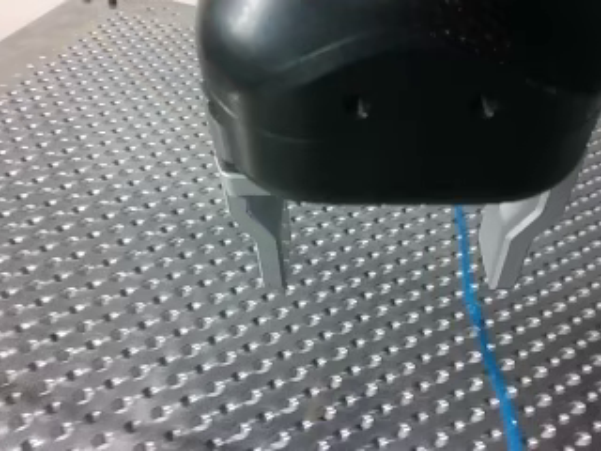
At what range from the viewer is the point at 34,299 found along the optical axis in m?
0.337

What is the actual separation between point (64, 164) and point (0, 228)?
3.02 inches

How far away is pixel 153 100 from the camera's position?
0.523 meters

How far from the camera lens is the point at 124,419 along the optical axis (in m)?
0.285

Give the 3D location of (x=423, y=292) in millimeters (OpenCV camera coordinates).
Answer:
(82, 44, 375)

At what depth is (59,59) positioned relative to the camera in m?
0.561

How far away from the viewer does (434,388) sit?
0.317m

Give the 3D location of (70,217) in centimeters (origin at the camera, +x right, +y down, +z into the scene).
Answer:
(-15.2, -0.5, 39.3)

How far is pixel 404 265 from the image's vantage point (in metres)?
0.393

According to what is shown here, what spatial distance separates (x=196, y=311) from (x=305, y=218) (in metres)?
0.115

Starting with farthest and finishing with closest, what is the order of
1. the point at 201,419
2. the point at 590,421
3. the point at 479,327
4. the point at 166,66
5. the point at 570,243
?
the point at 166,66
the point at 570,243
the point at 479,327
the point at 590,421
the point at 201,419

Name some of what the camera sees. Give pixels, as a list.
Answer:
- blue cable [476, 309]

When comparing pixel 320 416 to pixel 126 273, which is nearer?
pixel 320 416

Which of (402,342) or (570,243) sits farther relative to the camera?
(570,243)

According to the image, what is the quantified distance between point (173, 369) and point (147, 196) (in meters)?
0.153

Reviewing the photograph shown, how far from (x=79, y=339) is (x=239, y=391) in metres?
0.092

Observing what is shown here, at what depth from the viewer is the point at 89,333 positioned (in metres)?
0.322

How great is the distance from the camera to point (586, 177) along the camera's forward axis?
51.5cm
